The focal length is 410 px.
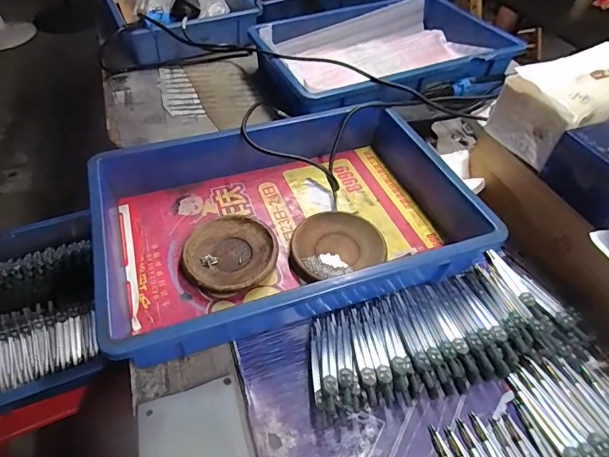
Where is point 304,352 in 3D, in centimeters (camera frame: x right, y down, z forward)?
(-0.1, 13.2, 43.4)

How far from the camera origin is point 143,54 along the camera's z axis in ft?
2.53

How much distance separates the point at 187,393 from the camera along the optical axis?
38.7 centimetres

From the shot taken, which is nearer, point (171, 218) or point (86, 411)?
point (171, 218)

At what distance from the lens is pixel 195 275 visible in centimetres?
46.0

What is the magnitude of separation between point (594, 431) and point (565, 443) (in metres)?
0.03

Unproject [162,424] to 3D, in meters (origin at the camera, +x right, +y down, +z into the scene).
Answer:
(-0.132, 0.181, 0.366)

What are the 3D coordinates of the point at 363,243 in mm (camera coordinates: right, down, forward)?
(73, 19, 518)

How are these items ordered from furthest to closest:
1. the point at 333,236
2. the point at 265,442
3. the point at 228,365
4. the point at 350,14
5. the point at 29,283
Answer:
the point at 350,14 → the point at 29,283 → the point at 333,236 → the point at 228,365 → the point at 265,442

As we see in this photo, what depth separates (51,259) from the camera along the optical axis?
59.6 centimetres

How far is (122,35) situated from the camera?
72.8 centimetres

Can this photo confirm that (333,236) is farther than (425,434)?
Yes

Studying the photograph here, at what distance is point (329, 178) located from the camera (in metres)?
0.58

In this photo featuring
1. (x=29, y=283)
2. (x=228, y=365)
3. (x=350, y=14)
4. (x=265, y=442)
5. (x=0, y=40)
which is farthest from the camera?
(x=0, y=40)

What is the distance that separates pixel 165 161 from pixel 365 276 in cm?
31.3

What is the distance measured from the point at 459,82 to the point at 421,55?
143 mm

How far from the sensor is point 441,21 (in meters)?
0.90

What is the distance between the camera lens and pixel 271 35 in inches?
30.82

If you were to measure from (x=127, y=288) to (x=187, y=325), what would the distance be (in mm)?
146

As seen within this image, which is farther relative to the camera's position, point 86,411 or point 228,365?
point 86,411

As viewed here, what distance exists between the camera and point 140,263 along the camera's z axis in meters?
0.48

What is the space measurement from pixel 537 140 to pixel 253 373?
40.1 cm

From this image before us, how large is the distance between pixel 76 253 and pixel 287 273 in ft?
1.14
